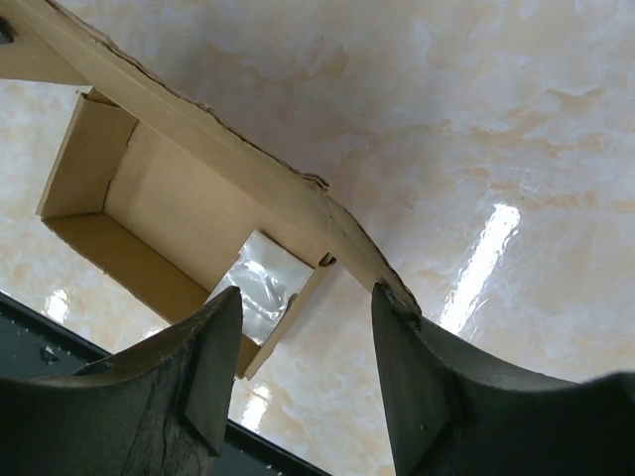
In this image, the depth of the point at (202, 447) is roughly four inches.
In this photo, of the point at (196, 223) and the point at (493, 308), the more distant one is the point at (196, 223).
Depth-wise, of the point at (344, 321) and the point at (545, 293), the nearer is the point at (545, 293).
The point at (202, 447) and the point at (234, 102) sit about nine inches from each other.
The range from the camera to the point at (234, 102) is ten inches.
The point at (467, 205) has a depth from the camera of nine inches.
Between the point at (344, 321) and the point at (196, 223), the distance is five inches.
